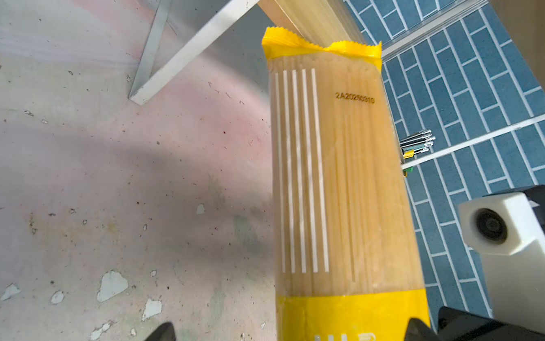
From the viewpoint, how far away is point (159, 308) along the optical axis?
231 millimetres

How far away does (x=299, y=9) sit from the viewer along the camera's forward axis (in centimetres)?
22.5

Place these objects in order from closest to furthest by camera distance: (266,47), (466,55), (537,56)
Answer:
(266,47) < (537,56) < (466,55)

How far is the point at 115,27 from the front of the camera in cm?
28.6

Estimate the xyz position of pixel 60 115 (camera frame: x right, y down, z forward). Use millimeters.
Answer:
(-163, -40, 224)

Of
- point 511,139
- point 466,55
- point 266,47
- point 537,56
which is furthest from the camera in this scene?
point 466,55

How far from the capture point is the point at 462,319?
154 millimetres

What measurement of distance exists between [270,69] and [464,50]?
0.784 meters

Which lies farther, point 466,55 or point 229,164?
point 466,55

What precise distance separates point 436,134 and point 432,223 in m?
0.215

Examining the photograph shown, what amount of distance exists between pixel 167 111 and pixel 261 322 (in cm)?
23.9

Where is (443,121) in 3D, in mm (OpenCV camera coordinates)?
(447, -117, 687)

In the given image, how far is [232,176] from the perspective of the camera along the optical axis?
345mm

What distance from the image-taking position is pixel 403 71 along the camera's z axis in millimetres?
768

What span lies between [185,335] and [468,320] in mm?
214

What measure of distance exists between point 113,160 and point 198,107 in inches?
4.84

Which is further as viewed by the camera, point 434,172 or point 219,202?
point 434,172

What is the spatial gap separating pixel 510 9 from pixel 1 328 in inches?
20.66

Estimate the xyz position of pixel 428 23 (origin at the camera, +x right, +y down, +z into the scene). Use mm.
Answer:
(424, -369, 718)

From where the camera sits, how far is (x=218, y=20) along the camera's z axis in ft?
0.657

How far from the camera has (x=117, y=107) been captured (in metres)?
0.260

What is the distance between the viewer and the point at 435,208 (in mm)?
674

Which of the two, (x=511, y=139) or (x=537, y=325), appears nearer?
(x=537, y=325)
